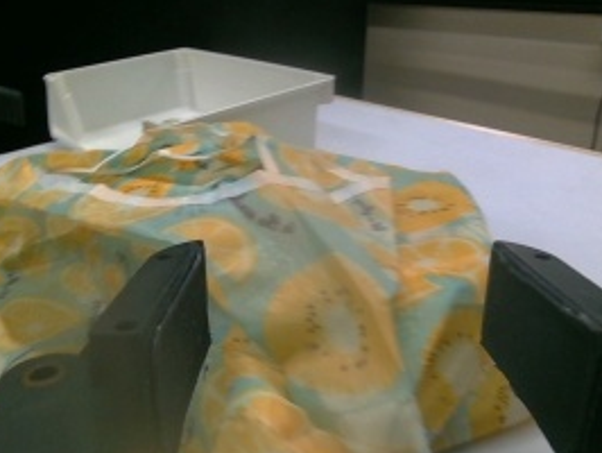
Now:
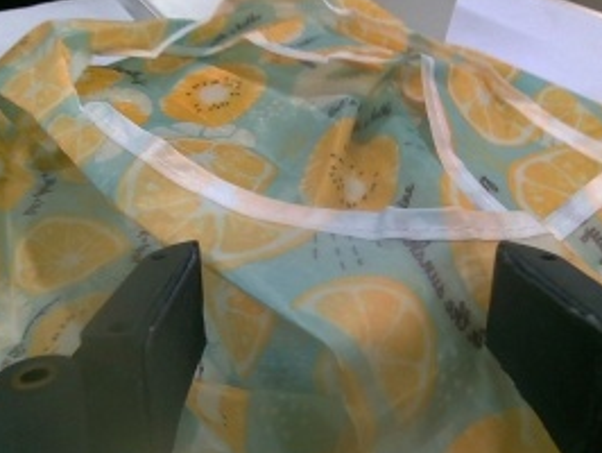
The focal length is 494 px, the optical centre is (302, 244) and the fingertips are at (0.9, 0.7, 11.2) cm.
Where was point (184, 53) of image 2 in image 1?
[116, 172]
